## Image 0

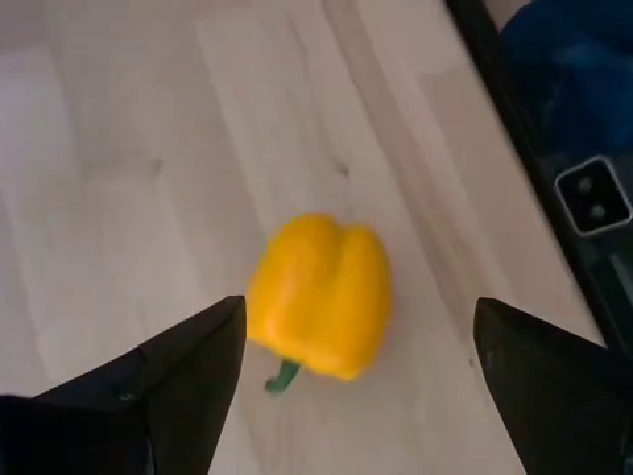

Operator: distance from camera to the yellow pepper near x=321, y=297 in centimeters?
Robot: 19.3
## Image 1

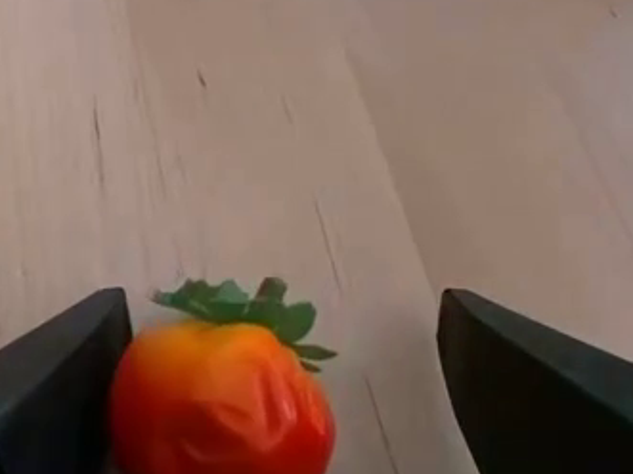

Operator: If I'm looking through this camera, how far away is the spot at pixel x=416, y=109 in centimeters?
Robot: 14.3
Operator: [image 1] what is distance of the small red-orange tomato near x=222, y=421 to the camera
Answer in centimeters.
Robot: 8.0
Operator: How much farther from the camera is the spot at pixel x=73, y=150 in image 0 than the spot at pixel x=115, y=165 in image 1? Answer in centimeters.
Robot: 15.0
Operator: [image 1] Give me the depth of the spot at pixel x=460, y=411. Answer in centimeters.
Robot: 10.7
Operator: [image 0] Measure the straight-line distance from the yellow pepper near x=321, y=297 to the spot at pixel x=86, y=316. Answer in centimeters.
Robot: 14.8
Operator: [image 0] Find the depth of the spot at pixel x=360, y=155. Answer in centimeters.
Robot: 28.7
